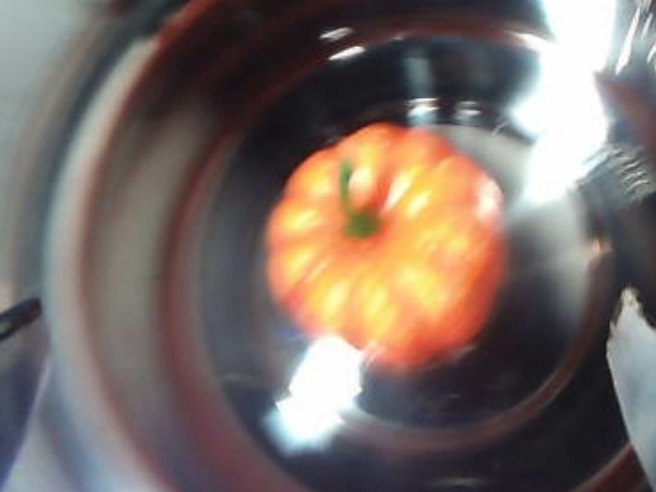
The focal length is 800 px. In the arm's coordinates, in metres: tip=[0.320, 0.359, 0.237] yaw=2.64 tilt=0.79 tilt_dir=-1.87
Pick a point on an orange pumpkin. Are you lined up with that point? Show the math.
Orange pumpkin: at (386, 242)
Going straight down, the gripper lands at: (412, 415)
Error right in the image ≈ -0.003 m
Error up in the image ≈ 0.047 m
Image right, in the arm's axes = (cos(yaw), sin(yaw)) = (cos(2.64), sin(2.64)) = (-0.877, 0.481)
Image up, in the arm's axes = (-sin(yaw), cos(yaw)) = (-0.481, -0.877)
Move = error right × image right + error up × image up = -0.003 × (-0.877, 0.481) + 0.047 × (-0.481, -0.877) = (-0.020, -0.043) m
Goal = tip + move = (0.320, 0.359) + (-0.020, -0.043) = (0.300, 0.316) m
Length of the move = √((-0.020)² + (-0.043)²) = 0.047 m
Lined up (within 0.02 m)? 0.047 ≥ 0.02, so no
